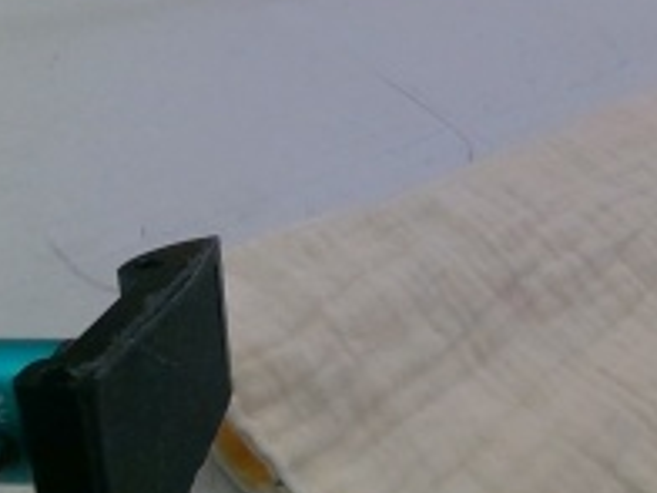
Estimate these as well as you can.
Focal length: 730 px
Q: What is the distance between the camera and the point at (333,246)? Round it.
A: 20 cm.
Q: Tell me the distance from the camera to the point at (635,323). Round it.
A: 20 cm.
Q: Find the distance between the cloth near (578,300) and the point at (333,246). Round it.
A: 7 cm.
Q: Figure out whether the cloth near (578,300) or the point at (444,102) is nearer the camera.
A: The cloth near (578,300).
